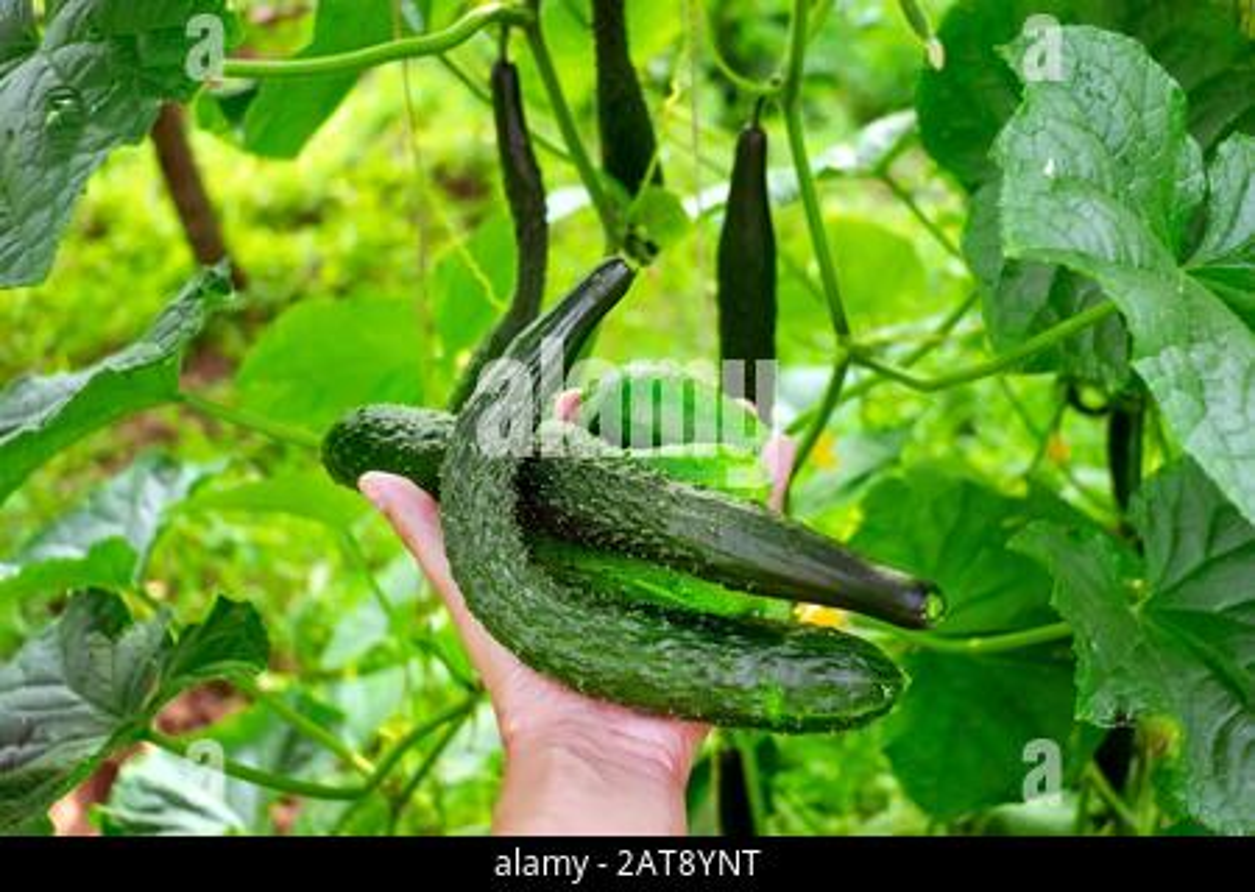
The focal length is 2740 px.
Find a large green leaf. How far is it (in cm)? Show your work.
Position in the image: (983, 600)
Endpoints: (952, 472), (991, 804)
Size in the image = sqrt((991 - 952)^2 + (804 - 472)^2) = 334 px
Physical size ≈ 17.0 cm
Depth = focal length * physical size / size in the image = 2740 * 17.0 / 334 = 139.5 cm
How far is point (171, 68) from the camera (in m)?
1.105
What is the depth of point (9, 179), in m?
1.103
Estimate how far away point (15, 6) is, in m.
1.131
